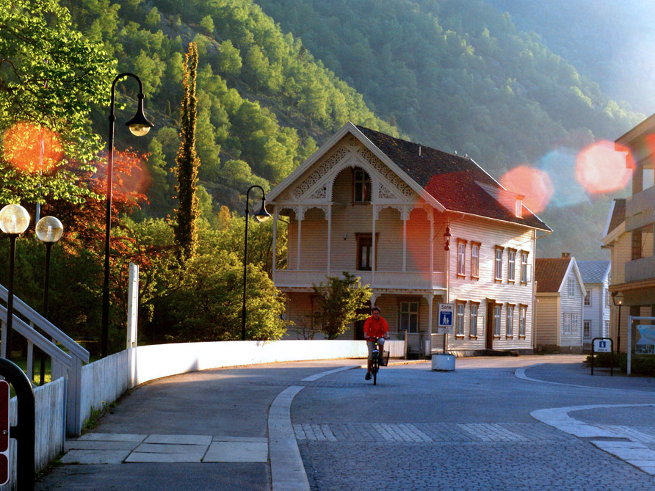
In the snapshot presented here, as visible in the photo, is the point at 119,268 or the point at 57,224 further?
the point at 119,268

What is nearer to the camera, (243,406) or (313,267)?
(243,406)

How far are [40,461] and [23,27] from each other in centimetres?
1783

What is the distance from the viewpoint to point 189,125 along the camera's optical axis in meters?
56.3

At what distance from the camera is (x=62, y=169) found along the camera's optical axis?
28.1m

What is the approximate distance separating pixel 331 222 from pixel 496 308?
1103 cm

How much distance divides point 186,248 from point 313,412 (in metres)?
40.2

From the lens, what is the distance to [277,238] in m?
65.0

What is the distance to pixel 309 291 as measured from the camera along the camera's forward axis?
47921mm

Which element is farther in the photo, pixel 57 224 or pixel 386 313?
pixel 386 313

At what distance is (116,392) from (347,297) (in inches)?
996

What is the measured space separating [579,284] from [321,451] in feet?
219

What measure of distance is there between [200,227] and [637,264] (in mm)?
47367

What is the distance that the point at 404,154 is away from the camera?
165 feet

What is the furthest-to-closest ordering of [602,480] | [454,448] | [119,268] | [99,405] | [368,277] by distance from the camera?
1. [368,277]
2. [119,268]
3. [99,405]
4. [454,448]
5. [602,480]

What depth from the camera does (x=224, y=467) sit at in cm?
935

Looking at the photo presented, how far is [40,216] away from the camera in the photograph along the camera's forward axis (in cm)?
3952

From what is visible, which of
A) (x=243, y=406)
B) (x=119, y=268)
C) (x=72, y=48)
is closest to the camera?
(x=243, y=406)

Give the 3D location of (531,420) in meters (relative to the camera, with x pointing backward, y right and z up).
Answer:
(-14.07, 3.02, -2.59)

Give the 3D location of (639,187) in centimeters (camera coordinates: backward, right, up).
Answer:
(-4059, 1336, 248)

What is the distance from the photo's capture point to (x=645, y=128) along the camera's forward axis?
123ft

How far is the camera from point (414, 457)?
10122 millimetres

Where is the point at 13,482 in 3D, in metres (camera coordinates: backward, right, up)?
(-7.20, -2.36, -1.78)
